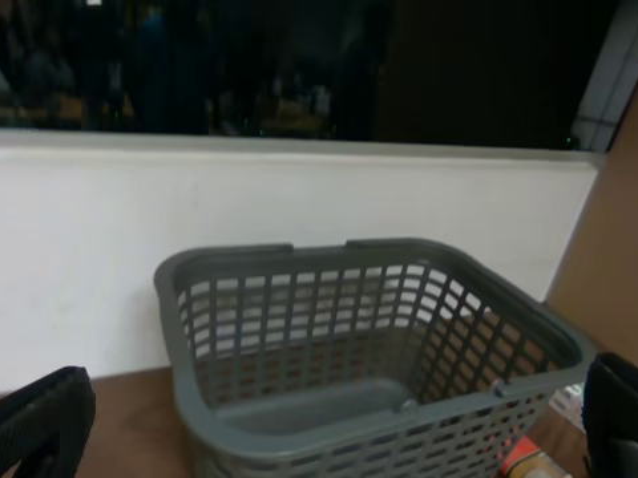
Of the surface at (184, 287) and the container located at (360, 347), the more remote from the camera is the container located at (360, 347).
The range from the camera to the surface at (493, 105) is 0.859 meters.
Between the surface at (198, 428) and the surface at (419, 116), the object deeper in the scene is the surface at (419, 116).
Comparing how far the surface at (632, 129) and the surface at (19, 142) are from the camera, the farther is the surface at (632, 129).
Seen from the camera, the surface at (322, 248) lies at a depth of 0.582 meters.
